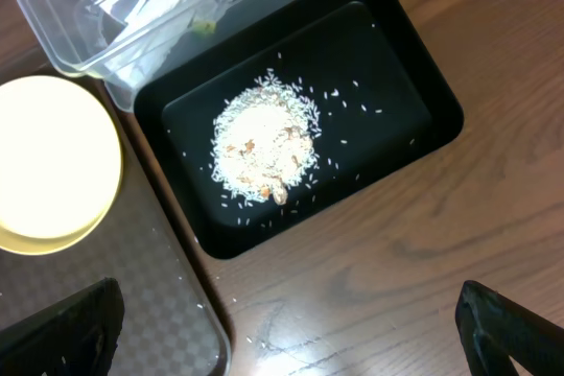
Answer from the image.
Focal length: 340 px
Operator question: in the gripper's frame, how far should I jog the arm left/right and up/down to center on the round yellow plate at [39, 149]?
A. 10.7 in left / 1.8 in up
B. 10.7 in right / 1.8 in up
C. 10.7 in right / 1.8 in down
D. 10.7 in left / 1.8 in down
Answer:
D. 10.7 in left / 1.8 in down
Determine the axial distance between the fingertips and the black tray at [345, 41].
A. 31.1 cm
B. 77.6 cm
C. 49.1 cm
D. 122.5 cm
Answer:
A. 31.1 cm
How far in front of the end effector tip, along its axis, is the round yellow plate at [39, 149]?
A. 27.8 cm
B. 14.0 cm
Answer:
A. 27.8 cm
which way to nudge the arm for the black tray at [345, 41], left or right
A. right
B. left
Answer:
A. right
